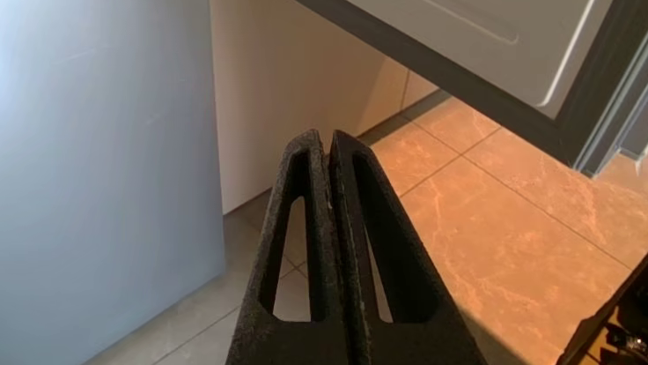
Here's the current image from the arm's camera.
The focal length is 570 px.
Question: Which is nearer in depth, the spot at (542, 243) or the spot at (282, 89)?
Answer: spot at (282, 89)

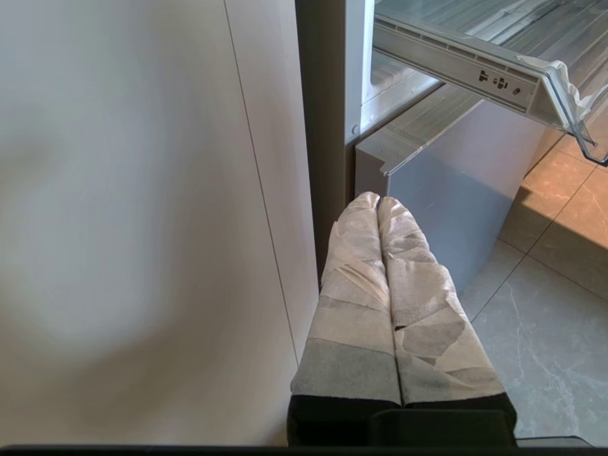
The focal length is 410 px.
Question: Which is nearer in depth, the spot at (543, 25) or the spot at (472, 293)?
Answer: spot at (543, 25)

